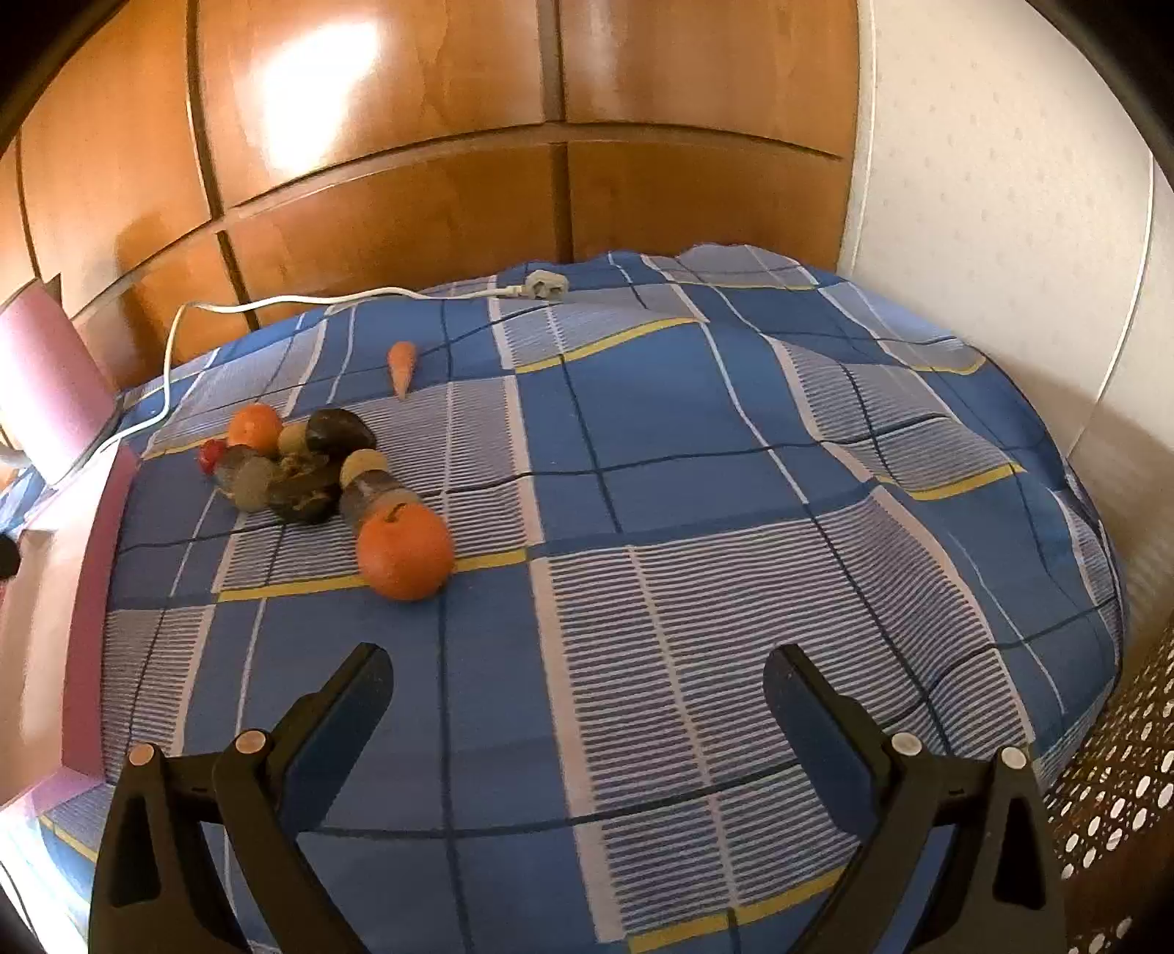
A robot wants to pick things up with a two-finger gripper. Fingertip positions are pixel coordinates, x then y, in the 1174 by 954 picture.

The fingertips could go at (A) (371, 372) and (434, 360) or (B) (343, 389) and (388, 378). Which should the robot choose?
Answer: A

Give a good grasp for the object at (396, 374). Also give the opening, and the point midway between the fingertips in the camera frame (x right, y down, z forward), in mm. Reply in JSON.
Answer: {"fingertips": [[375, 375], [429, 363]], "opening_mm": 41, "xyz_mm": [-125, -102, 296]}

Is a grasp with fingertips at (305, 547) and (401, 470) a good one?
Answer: No

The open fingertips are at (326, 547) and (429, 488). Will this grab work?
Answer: Yes

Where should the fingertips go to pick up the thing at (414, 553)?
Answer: [[340, 586], [453, 512]]

